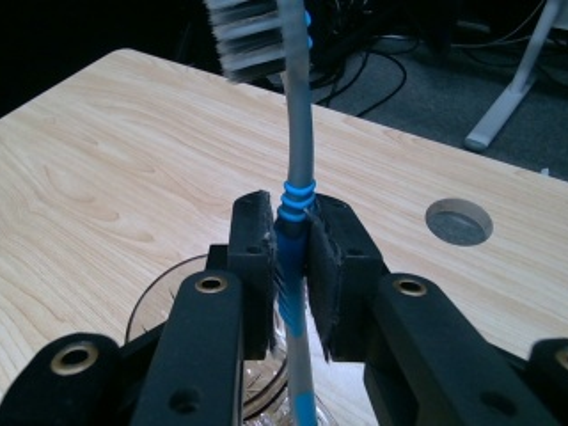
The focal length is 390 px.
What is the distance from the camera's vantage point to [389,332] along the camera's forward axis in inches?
2.66

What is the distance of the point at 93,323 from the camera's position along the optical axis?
11.22 inches

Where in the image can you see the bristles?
[249, 39]

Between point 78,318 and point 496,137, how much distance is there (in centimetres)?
141.8

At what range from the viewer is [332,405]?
0.237 m

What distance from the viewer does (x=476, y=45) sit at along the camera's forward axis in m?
1.724

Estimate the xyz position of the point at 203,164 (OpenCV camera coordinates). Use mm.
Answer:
(-84, -50, 395)

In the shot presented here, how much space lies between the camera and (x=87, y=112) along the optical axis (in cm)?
48.2

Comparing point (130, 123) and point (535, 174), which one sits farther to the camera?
point (130, 123)

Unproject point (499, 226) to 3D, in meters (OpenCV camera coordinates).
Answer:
(0.169, 0.011, 0.316)

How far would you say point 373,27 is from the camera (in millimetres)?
1734

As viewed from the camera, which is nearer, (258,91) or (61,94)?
(258,91)

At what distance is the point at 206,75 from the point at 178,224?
0.259m

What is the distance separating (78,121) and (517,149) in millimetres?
1319

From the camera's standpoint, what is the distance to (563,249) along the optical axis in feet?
0.977

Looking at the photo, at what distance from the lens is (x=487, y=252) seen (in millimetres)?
301

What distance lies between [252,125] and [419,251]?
22.7 centimetres

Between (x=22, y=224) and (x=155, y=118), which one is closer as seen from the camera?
(x=22, y=224)
